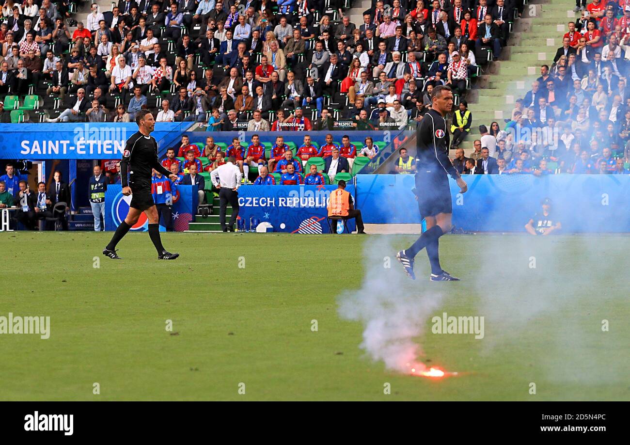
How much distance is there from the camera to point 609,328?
8.58m

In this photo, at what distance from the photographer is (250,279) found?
1275 cm

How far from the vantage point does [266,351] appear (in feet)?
24.5

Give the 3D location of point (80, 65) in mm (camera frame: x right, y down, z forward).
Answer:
(-7546, -5049, 33219)

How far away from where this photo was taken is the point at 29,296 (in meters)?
11.0

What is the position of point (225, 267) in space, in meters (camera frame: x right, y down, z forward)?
(-1.27, 0.64, 14.62)

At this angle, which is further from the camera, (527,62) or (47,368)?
(527,62)

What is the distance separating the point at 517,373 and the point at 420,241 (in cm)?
539

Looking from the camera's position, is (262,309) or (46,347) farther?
(262,309)

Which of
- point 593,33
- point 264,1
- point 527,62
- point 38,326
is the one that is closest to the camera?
point 38,326

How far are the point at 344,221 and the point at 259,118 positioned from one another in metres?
4.97

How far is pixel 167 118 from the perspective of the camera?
3019cm

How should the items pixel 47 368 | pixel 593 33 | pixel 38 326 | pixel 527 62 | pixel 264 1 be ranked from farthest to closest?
pixel 264 1 → pixel 527 62 → pixel 593 33 → pixel 38 326 → pixel 47 368

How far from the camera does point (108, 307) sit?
1003cm

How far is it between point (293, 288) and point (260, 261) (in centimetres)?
412

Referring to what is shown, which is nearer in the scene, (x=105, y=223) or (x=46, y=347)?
(x=46, y=347)

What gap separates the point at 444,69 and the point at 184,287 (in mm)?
18032

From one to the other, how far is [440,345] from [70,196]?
23.8 meters

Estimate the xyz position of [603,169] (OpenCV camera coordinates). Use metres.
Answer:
(6.41, -1.17, 22.92)

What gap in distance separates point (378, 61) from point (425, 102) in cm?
306

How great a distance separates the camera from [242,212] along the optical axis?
2716 centimetres

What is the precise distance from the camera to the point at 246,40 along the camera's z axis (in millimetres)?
32531

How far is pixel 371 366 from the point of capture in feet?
22.7
